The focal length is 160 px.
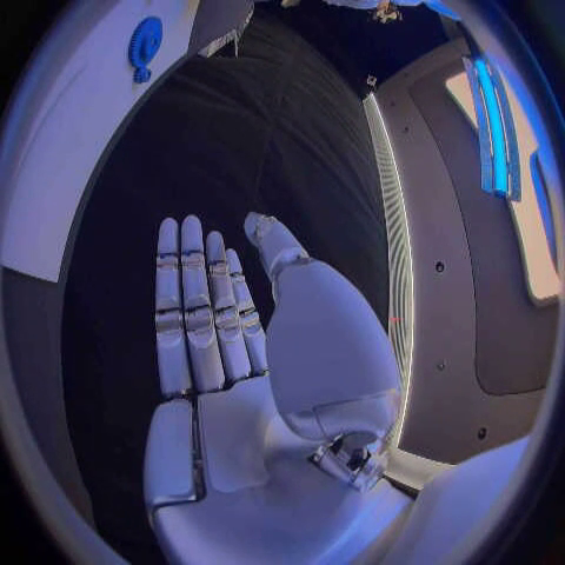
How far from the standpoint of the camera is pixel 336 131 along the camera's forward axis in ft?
3.493

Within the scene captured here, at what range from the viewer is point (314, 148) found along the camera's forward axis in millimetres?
887

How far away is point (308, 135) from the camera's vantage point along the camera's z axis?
0.870m
